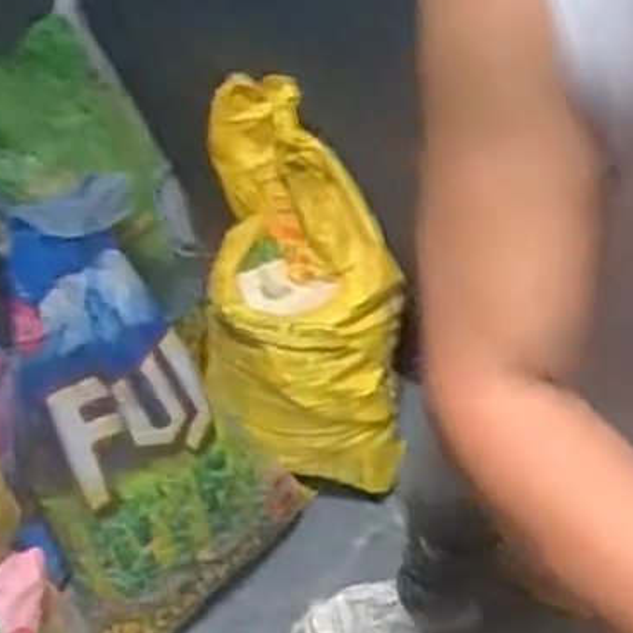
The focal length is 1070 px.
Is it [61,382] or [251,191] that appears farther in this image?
[251,191]

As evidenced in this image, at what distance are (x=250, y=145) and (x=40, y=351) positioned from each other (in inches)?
17.34

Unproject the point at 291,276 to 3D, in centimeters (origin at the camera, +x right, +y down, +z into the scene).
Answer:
(-3.6, -5.9, 158.5)

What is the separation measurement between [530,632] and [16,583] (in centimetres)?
65.1

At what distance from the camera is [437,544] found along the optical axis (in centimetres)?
132.9

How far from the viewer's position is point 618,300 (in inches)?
20.80

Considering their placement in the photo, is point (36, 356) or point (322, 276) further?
point (322, 276)

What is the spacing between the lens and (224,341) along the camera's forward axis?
5.248 feet

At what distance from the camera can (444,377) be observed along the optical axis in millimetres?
557

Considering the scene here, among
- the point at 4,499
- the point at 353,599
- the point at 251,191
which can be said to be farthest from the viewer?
the point at 251,191

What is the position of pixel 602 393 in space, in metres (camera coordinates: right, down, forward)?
(0.161, 0.043, 0.596)

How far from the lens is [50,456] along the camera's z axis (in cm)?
141.1

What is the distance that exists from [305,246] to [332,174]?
0.114 meters

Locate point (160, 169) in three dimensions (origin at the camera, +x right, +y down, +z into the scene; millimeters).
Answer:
(-239, -227, 1687)

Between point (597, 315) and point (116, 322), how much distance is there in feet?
2.988

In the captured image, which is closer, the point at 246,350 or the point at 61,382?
the point at 61,382

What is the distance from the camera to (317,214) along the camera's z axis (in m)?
1.605

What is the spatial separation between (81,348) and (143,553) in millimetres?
281

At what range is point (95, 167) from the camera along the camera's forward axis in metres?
1.633

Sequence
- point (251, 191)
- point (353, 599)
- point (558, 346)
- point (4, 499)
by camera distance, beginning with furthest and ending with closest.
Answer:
point (251, 191)
point (353, 599)
point (4, 499)
point (558, 346)

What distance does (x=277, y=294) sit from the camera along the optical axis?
1.585m

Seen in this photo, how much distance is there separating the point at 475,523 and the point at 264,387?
42.0cm

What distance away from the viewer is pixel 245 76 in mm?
1493
